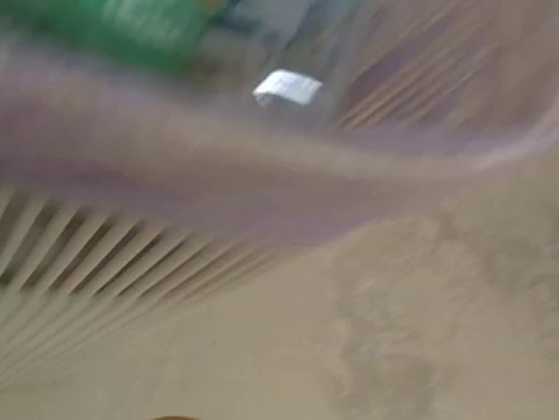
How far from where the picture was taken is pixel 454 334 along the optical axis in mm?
504

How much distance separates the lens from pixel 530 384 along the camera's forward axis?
0.520 meters

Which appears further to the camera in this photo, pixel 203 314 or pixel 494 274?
pixel 494 274

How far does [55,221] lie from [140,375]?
26.6 centimetres

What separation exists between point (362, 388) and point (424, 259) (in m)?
0.114

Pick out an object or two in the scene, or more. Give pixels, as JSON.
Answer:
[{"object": "blurred bin", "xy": [413, 143]}]

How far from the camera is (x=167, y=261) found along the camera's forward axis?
0.556 feet

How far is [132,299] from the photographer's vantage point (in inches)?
7.73

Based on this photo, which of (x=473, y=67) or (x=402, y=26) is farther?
(x=402, y=26)

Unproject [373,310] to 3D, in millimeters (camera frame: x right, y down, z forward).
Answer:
(64, 68, 478)

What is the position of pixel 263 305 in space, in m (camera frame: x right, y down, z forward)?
(-0.009, 0.058, 0.440)

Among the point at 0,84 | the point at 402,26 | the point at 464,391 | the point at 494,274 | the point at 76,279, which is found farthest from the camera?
the point at 494,274

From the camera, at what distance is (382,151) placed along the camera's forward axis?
0.112 m

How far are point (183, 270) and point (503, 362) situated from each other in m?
0.403

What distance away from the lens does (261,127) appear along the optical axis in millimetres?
102

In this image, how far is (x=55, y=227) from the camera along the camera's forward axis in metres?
0.142

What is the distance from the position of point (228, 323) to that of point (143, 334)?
0.165 ft

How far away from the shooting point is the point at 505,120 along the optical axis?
0.509ft
